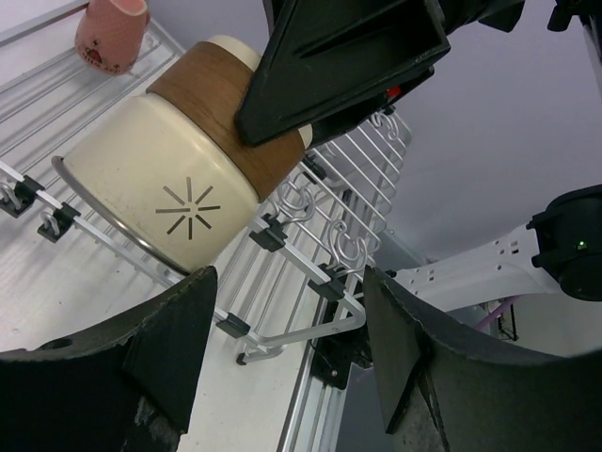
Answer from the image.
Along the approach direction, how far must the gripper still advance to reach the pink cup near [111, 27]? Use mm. Something like 353 millimeters.
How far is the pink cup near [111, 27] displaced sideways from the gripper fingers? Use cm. 20.5 centimeters to the left, more or less.
